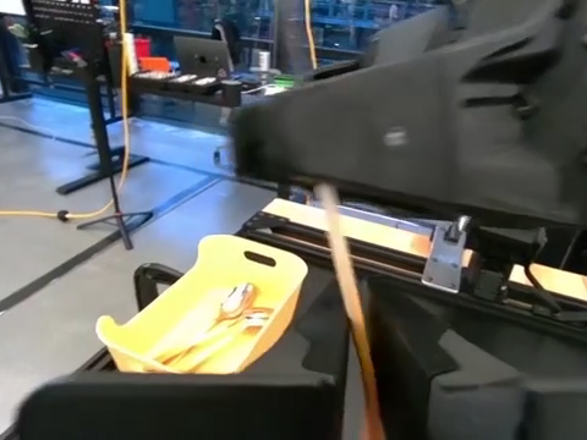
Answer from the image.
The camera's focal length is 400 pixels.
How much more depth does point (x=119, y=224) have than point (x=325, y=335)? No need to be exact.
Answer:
around 84 inches
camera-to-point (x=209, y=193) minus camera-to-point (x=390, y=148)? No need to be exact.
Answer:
around 103 inches
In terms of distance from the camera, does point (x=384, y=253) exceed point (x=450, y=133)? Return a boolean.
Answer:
true
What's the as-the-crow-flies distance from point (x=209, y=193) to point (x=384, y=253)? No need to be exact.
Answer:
around 86 inches
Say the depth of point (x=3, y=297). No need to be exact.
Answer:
around 66 inches
